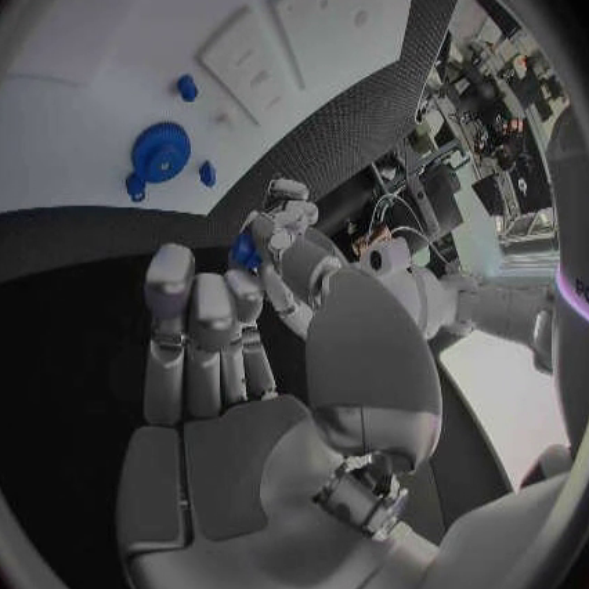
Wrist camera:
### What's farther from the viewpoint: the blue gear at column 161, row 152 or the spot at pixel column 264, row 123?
The spot at pixel column 264, row 123 is farther.

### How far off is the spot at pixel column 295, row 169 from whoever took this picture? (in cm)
The depth is 36.4 cm.

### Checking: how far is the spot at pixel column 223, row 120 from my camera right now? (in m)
Close to 0.160 m.

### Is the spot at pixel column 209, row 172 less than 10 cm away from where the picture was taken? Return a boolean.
False

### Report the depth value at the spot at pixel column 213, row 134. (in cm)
About 16.9 cm from the camera.

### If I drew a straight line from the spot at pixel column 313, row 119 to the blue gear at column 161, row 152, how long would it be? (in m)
0.224 m

